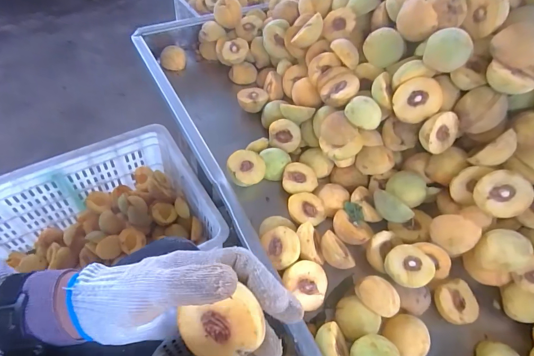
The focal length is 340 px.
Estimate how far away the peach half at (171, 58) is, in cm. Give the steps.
Opposite edges: (159, 59), (186, 59)
Real size ≈ 5.6 cm
Apparent size = 186 − 159 = 27 px
Distance from the camera = focal length × real size / apparent size = 340 × 5.6 / 27 = 70.5 cm
